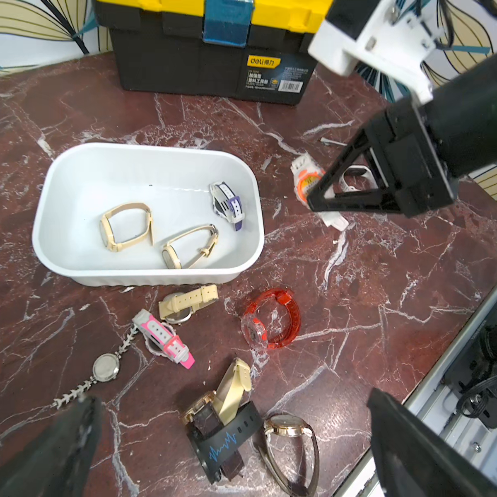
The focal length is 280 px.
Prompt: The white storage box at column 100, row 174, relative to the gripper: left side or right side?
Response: left

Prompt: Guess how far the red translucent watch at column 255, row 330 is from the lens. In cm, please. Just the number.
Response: 31.5

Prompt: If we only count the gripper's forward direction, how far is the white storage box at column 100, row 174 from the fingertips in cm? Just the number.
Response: 30.8

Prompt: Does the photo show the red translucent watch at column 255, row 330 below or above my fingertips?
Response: above

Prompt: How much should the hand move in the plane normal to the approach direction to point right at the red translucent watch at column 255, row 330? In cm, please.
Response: 2.4 right; 13.3 down

